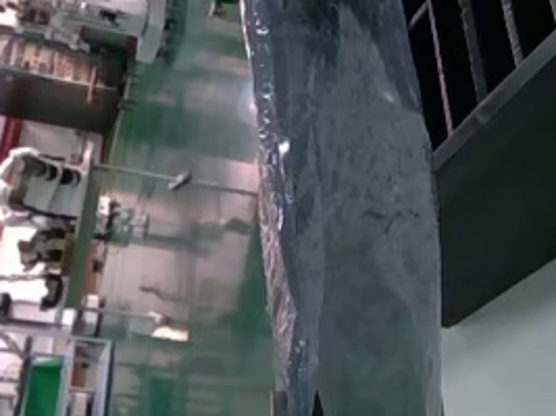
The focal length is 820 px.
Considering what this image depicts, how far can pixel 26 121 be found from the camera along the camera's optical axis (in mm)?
9296

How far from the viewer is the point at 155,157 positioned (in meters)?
7.032

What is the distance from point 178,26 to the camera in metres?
7.099

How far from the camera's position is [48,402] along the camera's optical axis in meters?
6.740

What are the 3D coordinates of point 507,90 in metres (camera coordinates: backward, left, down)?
(-0.445, -0.125, -0.065)

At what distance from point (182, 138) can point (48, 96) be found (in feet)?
10.794

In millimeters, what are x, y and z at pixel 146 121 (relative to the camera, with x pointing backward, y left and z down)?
(-7677, 1240, -823)

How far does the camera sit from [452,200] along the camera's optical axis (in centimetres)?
52.8

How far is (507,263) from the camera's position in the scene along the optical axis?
629 millimetres

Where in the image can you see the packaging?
(338, 144)

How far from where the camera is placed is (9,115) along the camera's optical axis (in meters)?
9.073

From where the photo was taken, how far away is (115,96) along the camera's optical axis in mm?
8842

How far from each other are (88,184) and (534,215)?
444.9 cm
